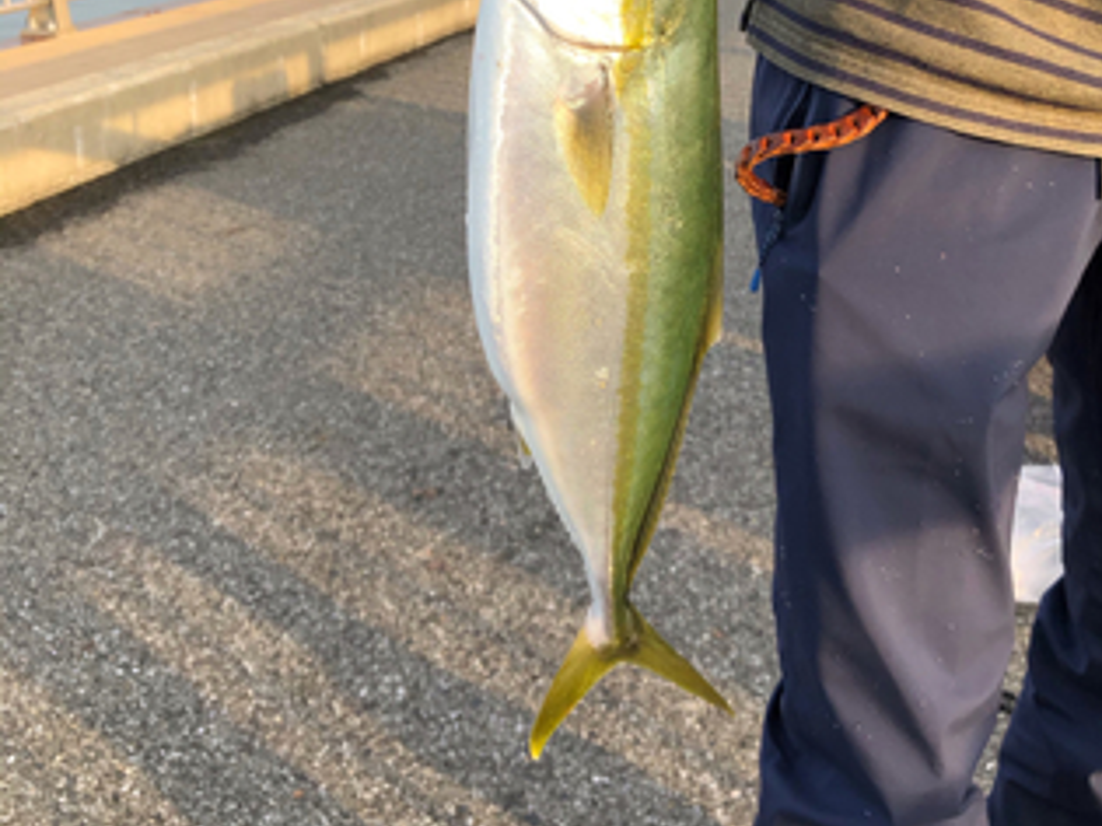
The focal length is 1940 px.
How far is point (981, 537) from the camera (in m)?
0.951
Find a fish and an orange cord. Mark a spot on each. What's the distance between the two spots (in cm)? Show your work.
Fish: at (603, 173), depth ≈ 95.1 cm
Orange cord: at (802, 145), depth ≈ 92.6 cm
Gap across the image ≈ 9.7 cm
Depth gap = 95.1 − 92.6 = 2.5 cm
Distance = √(gap across the image² + depth gap²) = √(9.7² + 2.5²) = 10.0 cm
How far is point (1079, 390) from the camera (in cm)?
101.0
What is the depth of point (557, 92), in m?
0.942
